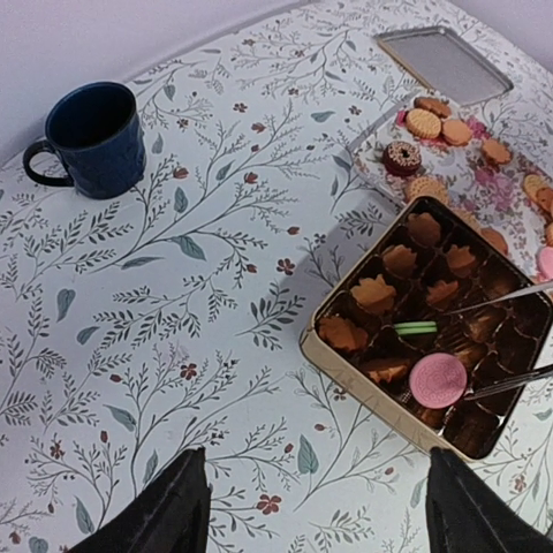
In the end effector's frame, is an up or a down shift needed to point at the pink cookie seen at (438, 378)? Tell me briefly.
You'd move down.
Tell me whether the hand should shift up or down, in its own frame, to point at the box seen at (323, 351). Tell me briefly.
The gripper should go down.
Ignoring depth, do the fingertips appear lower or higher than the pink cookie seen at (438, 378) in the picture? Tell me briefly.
The fingertips are lower in the picture.
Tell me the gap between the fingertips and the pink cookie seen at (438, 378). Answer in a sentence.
Distance from the claw tips to the pink cookie seen at (438, 378) is estimated at 8.3 in.
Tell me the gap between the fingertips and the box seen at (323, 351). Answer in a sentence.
Distance from the claw tips to the box seen at (323, 351) is estimated at 7.6 in.
